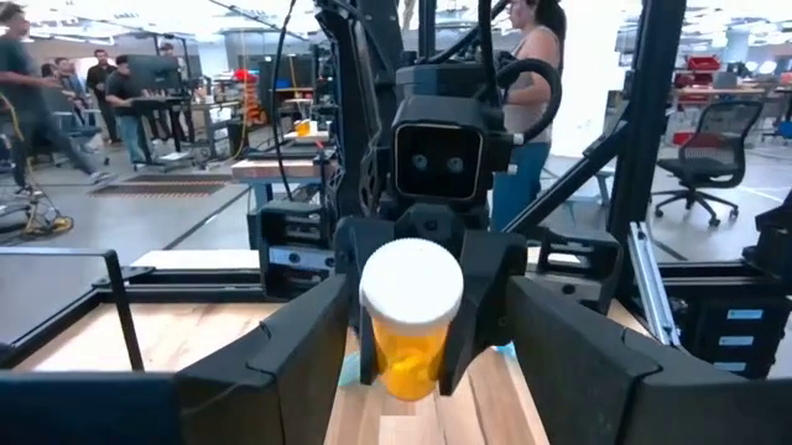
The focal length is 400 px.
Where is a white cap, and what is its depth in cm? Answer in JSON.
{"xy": [411, 277], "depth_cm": 10.3}
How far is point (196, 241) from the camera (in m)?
2.86
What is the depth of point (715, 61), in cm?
436.4
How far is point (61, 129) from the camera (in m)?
4.36
